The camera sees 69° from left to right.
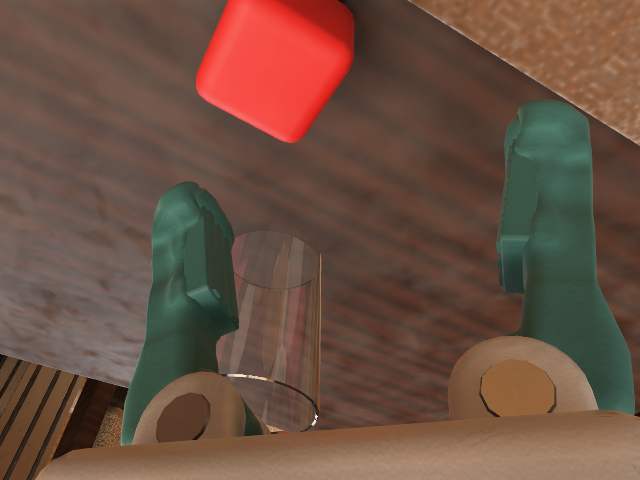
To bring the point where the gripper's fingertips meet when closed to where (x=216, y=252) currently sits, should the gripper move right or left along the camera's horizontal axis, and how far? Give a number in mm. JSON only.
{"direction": "left", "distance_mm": 33}

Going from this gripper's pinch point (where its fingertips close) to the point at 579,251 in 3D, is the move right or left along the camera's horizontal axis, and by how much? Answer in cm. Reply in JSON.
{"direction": "right", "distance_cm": 3.3}

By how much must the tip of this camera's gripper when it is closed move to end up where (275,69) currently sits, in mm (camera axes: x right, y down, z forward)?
(-25, -47, 52)

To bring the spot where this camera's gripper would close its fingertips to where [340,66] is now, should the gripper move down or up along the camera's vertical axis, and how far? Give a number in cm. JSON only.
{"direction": "up", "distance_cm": 4.8}

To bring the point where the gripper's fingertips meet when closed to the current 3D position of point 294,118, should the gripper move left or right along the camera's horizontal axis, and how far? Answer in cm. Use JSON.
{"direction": "left", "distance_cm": 1.9}

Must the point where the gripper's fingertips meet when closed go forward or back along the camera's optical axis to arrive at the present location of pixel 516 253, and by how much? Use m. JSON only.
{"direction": "back", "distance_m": 0.038}

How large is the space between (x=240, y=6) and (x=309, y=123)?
51 mm

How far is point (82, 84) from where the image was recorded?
0.237m

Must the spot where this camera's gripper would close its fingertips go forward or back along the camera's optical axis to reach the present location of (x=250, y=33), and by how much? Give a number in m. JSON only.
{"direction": "forward", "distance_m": 0.043}

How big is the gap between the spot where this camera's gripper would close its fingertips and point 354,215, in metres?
0.169

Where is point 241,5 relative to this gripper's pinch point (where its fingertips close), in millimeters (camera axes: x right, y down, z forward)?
(-36, -64, 38)

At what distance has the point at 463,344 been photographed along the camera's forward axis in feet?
1.267

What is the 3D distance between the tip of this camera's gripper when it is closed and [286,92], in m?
0.074

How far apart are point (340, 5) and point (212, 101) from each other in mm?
66

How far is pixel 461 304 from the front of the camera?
1.143 feet

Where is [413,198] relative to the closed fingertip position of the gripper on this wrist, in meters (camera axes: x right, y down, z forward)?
(0.047, -0.009, 0.157)

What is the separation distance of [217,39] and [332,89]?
46 millimetres

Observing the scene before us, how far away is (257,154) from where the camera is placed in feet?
0.859

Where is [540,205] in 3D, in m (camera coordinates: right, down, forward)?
(0.040, -0.006, 0.085)

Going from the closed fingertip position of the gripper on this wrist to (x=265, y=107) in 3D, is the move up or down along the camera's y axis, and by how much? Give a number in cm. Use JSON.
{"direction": "up", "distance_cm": 3.6}
